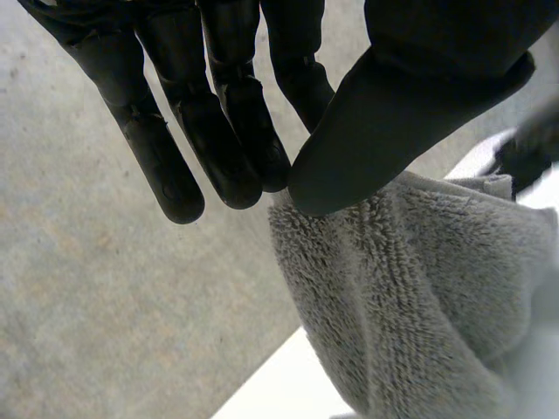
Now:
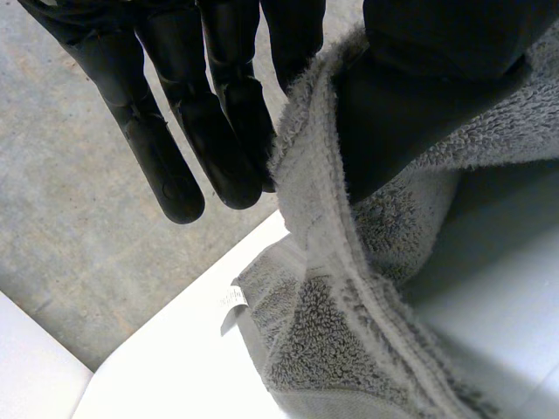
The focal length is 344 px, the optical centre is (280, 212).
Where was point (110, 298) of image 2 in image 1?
out of view
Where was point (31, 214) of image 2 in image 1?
[62, 373]
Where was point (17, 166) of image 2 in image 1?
[54, 331]
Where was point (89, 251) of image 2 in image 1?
[111, 404]
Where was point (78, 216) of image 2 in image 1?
[103, 372]
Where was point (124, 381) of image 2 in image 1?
out of view
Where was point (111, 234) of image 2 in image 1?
[131, 385]
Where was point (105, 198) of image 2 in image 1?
[127, 353]
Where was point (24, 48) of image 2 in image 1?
[69, 233]
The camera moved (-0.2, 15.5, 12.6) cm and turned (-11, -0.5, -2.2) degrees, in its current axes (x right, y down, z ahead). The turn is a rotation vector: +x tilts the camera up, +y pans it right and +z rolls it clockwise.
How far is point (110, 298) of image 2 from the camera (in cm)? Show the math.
Same point in image 1: out of view, so can't triangulate
Estimated depth ≈ 59.3 cm
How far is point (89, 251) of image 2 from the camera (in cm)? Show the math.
Same point in image 1: (111, 404)
Lens distortion: small
With the camera's turn undone = (111, 404) rotated by (11, 0.5, 2.2) degrees = (122, 319)
Disparity in y = 319 − 251 = 68 px
Pixels from centre = 319 − 212 = 107 px
Depth = (focal length × move down − pixels from centre × move ahead) / disparity = (344 × 15.5 − 107 × 12.6) / 68 = (5332 − 1348.2) / 68 = 3983.8 / 68 = 58.6 cm
